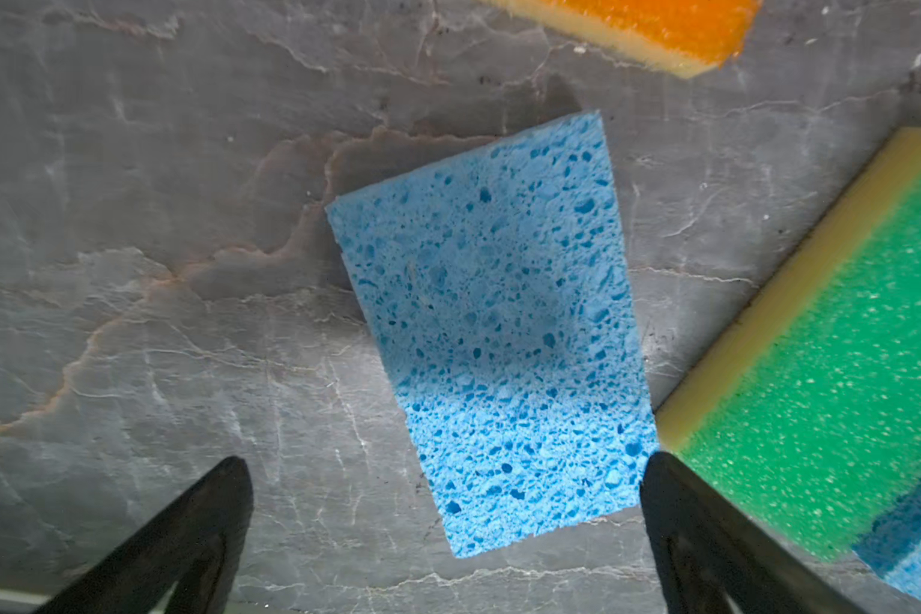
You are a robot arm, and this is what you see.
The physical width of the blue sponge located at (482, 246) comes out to 0.073 m.
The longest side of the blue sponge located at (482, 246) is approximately 0.120 m.
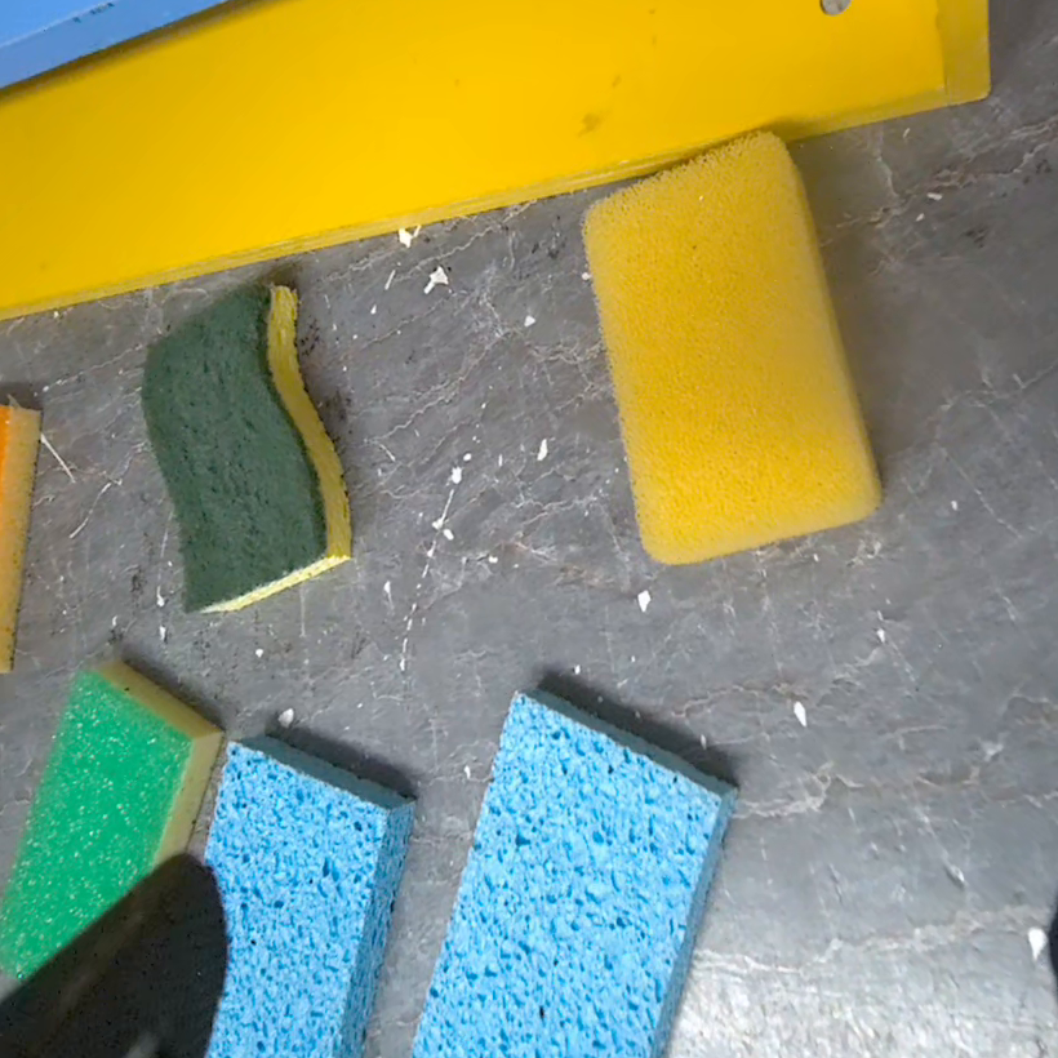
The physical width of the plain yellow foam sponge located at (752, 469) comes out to 0.070 m.
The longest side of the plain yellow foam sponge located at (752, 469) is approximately 0.113 m.
